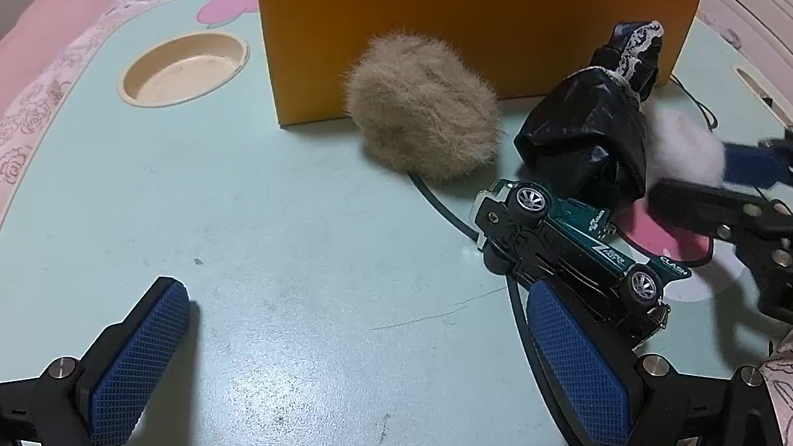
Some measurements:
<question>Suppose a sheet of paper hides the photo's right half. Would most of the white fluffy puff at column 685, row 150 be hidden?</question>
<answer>yes</answer>
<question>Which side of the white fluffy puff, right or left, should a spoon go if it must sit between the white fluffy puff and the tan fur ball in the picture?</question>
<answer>left</answer>
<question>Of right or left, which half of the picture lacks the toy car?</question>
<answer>left</answer>
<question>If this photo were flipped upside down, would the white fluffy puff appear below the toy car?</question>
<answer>yes</answer>
